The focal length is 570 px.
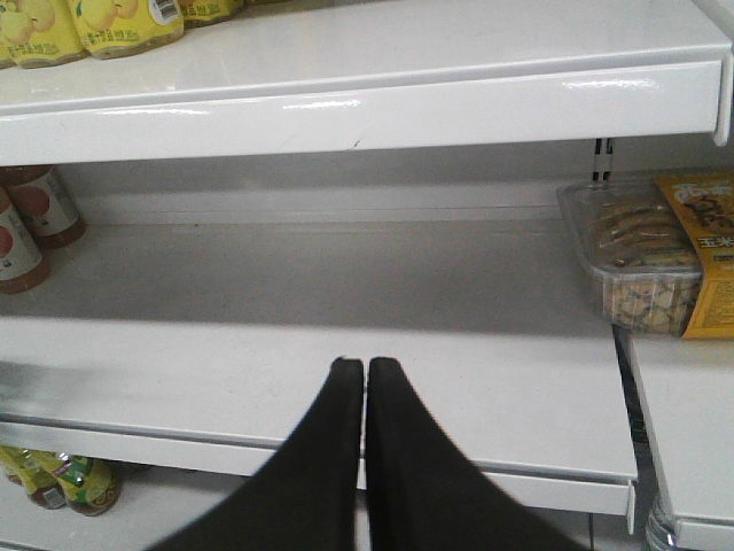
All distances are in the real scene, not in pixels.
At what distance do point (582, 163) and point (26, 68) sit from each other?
0.530 meters

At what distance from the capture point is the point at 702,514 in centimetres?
36.6

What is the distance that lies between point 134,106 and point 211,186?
18.18 inches

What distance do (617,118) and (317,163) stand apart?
493 millimetres

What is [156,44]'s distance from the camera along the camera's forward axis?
15.61 inches

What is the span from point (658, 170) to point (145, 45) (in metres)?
0.508

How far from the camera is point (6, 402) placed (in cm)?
57.7

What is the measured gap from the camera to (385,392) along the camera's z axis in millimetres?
99

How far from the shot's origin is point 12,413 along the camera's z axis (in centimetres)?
56.4

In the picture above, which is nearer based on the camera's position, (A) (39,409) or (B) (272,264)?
(A) (39,409)

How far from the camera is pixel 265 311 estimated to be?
2.037 ft

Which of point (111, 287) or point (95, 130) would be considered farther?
point (111, 287)

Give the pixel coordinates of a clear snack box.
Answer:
[637,270]

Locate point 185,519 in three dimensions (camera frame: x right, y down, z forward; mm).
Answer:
(-248, 356, 774)

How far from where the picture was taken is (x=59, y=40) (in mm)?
396

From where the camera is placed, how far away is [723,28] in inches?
9.62

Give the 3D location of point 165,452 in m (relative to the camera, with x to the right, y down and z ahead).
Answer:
(-0.183, 0.176, 0.514)

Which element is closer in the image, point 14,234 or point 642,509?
point 642,509
